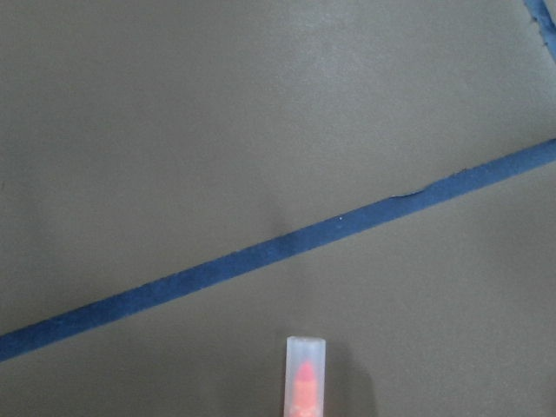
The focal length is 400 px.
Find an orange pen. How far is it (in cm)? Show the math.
Location: (304, 399)
Opposite edges: (286, 376), (323, 378)
Size in the image = √((323 - 286)² + (378 - 376)²) = 37 px
Real size ≈ 1.5 cm
Distance from the camera = focal length × real size / size in the image = 400 × 1.5 / 37 = 16.2 cm
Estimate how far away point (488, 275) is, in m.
0.18
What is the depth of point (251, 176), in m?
0.18
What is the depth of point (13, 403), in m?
0.16
